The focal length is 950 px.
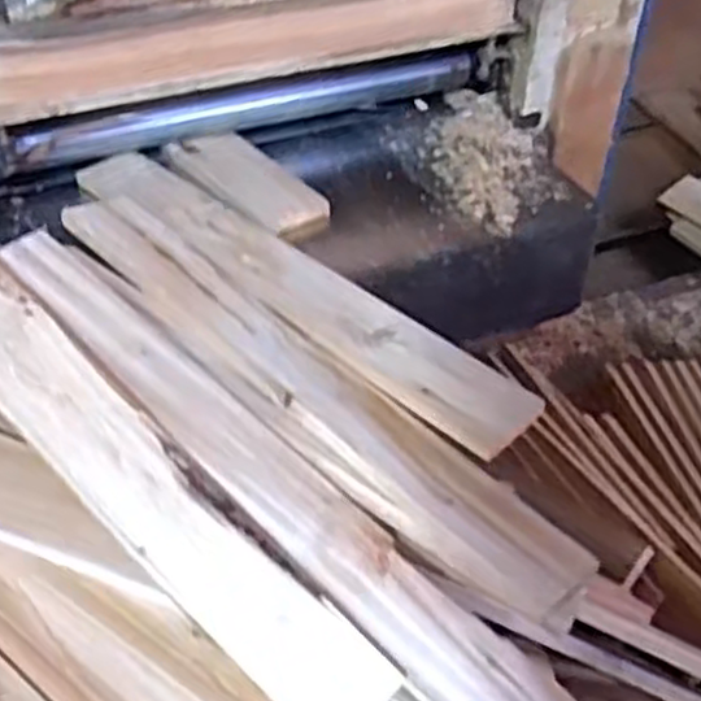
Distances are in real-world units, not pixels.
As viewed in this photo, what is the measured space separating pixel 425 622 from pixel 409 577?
3.0cm

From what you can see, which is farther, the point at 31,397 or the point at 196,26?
the point at 196,26

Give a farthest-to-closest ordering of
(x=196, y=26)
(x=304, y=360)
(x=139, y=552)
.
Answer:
(x=196, y=26)
(x=304, y=360)
(x=139, y=552)

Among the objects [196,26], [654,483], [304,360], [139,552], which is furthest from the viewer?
[654,483]

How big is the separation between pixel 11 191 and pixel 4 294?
0.293m

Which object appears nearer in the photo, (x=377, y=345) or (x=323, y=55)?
(x=377, y=345)

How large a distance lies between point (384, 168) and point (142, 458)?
1.491 feet

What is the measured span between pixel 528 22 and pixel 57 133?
47.4 cm

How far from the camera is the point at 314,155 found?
95.7 centimetres

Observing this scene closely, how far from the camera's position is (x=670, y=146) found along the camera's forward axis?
2.356 m

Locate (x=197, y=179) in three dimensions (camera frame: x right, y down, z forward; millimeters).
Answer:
(-144, -161, 895)

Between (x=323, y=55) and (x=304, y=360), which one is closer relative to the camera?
(x=304, y=360)

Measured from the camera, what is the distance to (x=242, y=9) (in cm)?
82.1

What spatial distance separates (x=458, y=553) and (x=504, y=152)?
49.8 centimetres

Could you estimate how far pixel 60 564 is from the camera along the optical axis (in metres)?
0.620

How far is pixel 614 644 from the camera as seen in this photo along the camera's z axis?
0.696m

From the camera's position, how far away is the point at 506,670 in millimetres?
587

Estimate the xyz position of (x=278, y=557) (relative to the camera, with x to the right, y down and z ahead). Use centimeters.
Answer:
(-4.4, 12.6, 58.0)

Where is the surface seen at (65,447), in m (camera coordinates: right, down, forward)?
(-0.184, 0.062, 0.604)

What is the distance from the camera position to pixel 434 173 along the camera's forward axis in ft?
3.107

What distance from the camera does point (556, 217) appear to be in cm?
90.3

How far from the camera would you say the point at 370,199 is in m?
0.905

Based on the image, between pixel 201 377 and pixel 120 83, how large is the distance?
0.988ft
